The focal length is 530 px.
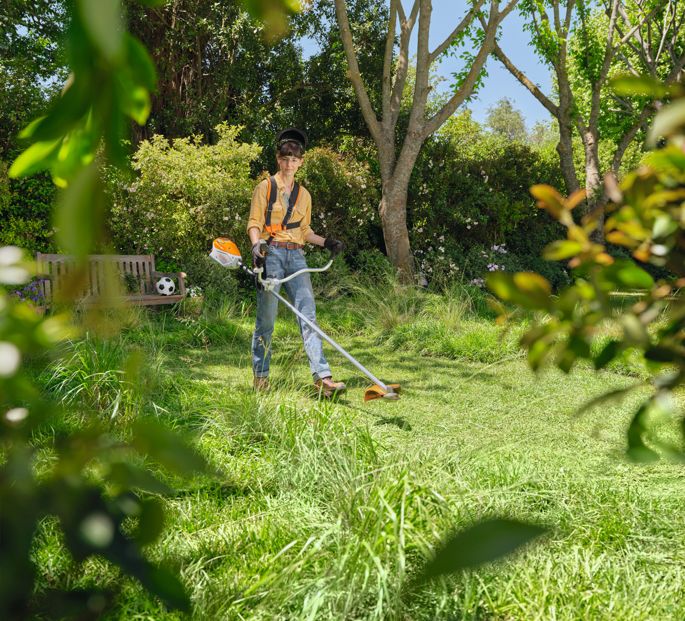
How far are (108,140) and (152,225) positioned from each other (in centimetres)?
818

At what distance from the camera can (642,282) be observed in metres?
0.47

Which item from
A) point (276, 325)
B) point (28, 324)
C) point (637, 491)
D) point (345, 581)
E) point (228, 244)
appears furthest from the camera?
point (276, 325)

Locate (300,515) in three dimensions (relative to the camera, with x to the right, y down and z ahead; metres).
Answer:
(-0.17, 0.81, 2.09)

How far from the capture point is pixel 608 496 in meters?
2.27

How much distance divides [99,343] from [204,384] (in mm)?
719

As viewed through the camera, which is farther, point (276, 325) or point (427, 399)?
point (276, 325)

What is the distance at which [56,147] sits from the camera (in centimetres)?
32

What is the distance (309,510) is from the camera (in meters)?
2.10

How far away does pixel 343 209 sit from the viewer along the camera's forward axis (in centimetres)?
954

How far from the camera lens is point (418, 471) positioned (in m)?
2.17

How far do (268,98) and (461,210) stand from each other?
15.7 feet

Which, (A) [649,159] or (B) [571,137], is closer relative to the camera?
(A) [649,159]

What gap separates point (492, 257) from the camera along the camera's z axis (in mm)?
9828

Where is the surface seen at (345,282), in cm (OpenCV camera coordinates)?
(4, -43, 823)

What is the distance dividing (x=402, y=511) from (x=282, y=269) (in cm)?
292

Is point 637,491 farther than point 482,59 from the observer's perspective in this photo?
No

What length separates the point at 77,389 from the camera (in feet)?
9.80

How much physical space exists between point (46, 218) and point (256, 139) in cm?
447

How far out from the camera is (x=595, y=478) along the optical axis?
2482mm

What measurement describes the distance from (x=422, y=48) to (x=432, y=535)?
831cm

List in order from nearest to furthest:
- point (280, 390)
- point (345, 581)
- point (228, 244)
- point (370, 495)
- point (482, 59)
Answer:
point (345, 581) → point (370, 495) → point (280, 390) → point (228, 244) → point (482, 59)

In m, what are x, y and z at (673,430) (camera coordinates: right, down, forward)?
(1.83, 0.67, 2.92)
